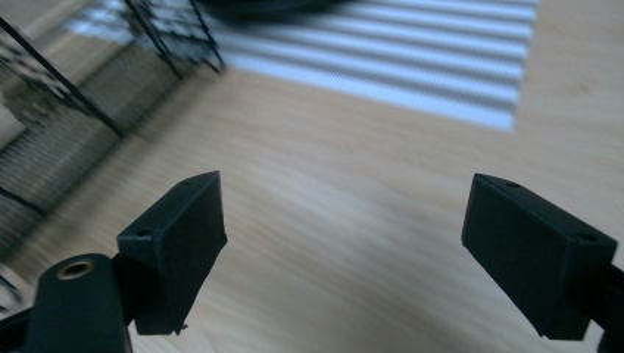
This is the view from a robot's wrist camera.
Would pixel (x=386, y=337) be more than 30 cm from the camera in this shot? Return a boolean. false
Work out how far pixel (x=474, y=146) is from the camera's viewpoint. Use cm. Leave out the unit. 19.1
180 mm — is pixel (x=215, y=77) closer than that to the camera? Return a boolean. false
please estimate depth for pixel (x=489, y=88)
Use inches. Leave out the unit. 8.3
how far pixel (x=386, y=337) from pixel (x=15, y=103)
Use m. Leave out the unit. 0.352
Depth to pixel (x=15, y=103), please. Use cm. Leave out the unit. 28.0
